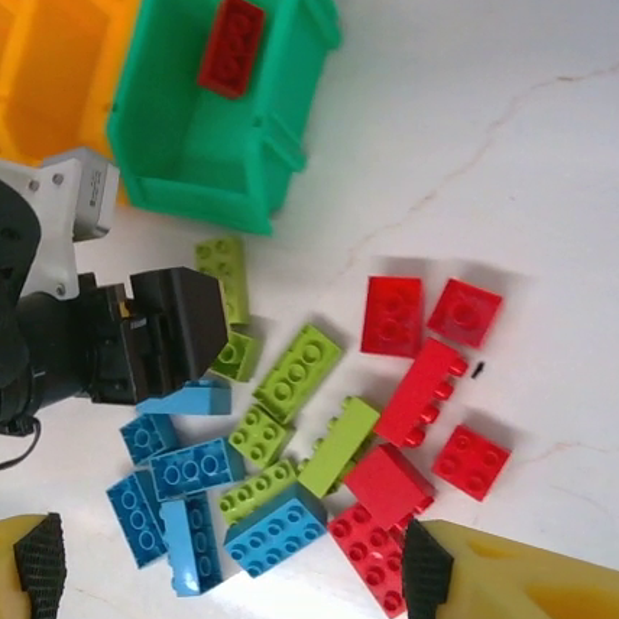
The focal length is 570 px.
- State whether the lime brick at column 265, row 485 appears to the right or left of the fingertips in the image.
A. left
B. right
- B
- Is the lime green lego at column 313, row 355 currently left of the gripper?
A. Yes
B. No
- B
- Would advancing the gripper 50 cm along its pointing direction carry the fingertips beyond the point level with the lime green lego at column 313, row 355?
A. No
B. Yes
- B
